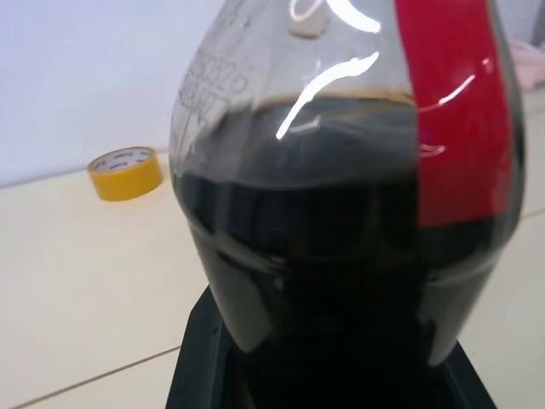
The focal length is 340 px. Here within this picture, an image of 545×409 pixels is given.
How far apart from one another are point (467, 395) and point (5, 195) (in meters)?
0.557

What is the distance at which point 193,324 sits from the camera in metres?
0.069

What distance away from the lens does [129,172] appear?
40.6 cm

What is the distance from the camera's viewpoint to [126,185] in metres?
0.408

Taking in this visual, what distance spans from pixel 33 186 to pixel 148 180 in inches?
7.28

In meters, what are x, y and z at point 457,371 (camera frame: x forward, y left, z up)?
(0.064, -0.036, -0.032)

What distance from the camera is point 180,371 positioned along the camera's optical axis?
0.063m

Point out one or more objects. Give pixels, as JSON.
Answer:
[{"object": "drink", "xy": [341, 239]}]

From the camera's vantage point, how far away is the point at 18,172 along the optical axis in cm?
47.0

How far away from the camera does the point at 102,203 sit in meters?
0.412

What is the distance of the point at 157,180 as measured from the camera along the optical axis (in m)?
0.442

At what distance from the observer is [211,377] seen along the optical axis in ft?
0.191

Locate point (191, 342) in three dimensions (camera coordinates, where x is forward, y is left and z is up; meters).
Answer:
(0.066, 0.016, -0.027)
